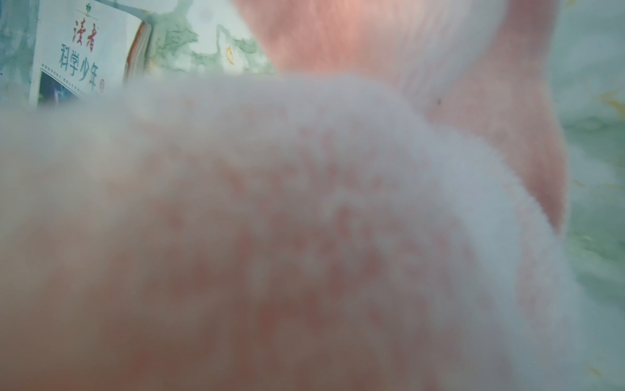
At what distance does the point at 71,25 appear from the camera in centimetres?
22.9

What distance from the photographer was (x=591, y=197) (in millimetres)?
92

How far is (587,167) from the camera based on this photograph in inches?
3.60

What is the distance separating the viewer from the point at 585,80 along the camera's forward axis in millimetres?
89

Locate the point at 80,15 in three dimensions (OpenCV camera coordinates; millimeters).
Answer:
(-219, -158, 223)

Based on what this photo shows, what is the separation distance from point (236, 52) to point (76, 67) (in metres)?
0.193

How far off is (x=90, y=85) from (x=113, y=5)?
0.068m

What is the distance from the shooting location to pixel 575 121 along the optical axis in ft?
0.301

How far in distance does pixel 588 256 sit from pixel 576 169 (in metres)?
0.035

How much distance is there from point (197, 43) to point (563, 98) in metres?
0.208

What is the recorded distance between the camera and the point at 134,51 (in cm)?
19.2

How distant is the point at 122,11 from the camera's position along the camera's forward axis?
197 millimetres

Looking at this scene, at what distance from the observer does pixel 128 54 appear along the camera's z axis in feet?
0.638

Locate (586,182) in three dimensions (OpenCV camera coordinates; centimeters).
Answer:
(11.2, -0.5, 9.2)

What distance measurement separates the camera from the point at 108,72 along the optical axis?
0.674 feet

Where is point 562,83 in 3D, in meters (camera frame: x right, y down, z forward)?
(0.102, -0.042, 0.092)
